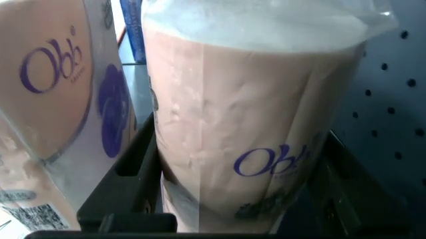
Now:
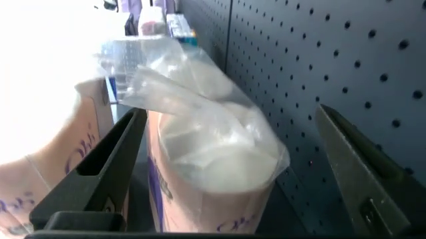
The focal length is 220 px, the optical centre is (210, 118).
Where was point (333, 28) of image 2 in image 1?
out of view
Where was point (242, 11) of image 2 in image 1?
out of view
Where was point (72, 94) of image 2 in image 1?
out of view
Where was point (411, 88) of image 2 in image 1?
out of view
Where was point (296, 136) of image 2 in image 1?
[355, 98]
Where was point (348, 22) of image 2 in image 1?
out of view
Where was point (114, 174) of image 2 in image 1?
on the gripper
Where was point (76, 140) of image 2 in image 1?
[42, 35]
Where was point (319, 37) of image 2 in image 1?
out of view
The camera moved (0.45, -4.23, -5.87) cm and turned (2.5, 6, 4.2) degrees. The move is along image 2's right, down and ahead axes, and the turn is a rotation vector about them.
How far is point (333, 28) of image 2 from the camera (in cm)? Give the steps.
Same point in image 1: out of view, so can't triangulate
Depth by eye ≈ 20.8 cm
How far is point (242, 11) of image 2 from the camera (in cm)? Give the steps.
Same point in image 1: out of view, so can't triangulate
Depth by eye ≈ 39.1 cm
